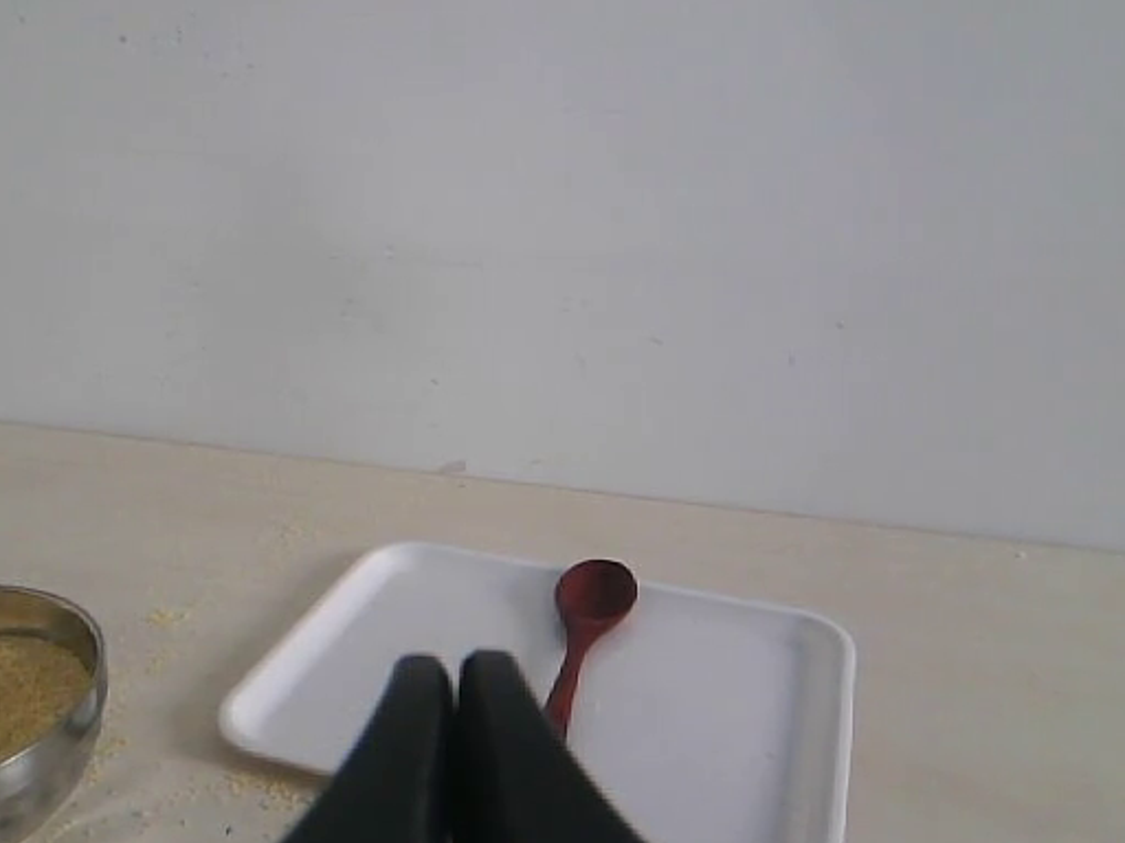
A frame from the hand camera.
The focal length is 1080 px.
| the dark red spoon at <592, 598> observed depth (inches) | 22.5 |
